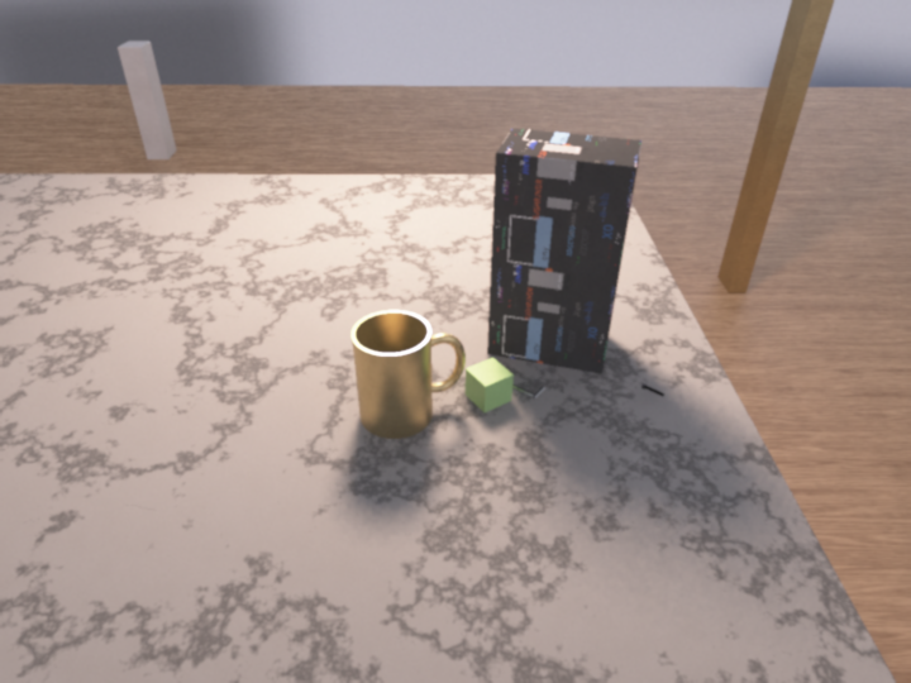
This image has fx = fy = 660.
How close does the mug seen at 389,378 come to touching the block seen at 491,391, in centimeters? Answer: 0.9
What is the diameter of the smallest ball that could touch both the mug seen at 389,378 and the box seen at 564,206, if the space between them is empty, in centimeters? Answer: 8.4
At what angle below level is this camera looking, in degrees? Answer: 35
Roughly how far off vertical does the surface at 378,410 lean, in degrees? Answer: 0
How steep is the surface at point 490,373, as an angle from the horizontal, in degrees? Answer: 0
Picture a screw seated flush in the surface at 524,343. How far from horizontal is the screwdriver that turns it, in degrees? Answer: 0
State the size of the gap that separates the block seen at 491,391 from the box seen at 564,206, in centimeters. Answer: 5.0
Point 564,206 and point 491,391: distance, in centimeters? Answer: 19.8
